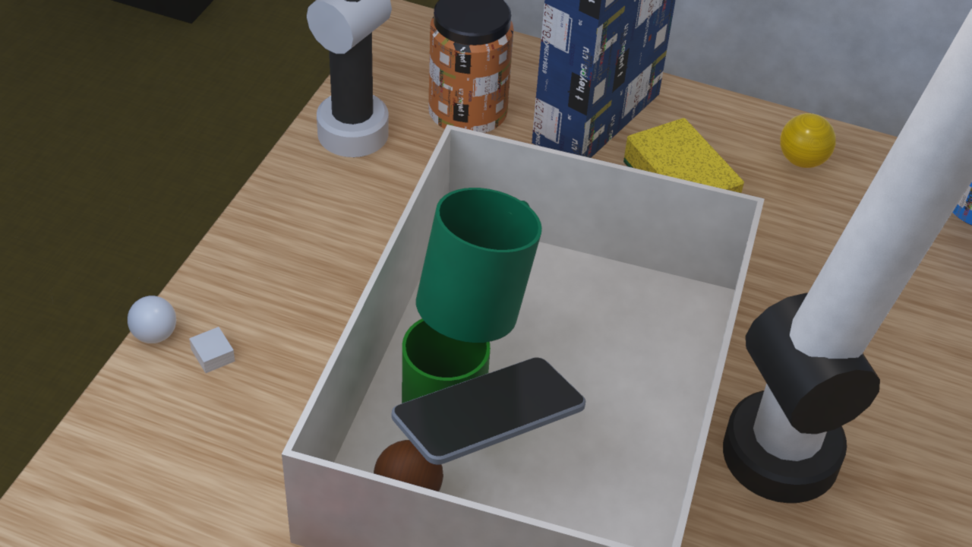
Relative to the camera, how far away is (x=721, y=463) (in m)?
1.203

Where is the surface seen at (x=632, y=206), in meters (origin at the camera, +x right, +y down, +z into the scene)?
(0.137, -0.063, 1.305)

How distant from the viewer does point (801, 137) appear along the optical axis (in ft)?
4.702

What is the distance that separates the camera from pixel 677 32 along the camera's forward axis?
69.34 inches

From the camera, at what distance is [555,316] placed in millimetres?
1307

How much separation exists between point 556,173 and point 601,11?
0.160 m

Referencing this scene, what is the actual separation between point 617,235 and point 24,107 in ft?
5.482

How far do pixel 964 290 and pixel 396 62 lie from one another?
0.652 m

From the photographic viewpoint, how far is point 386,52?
5.165 feet

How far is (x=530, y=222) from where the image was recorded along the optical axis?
1161mm

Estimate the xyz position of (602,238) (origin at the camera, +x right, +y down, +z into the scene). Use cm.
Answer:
(11.2, -3.3, 134.6)

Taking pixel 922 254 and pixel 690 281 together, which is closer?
pixel 922 254

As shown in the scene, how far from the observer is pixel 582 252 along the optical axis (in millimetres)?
1367

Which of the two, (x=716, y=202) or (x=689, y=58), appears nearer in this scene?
(x=716, y=202)

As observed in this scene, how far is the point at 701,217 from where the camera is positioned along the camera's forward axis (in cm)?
129.0

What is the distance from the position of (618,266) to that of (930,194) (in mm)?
432

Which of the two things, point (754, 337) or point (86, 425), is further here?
point (86, 425)
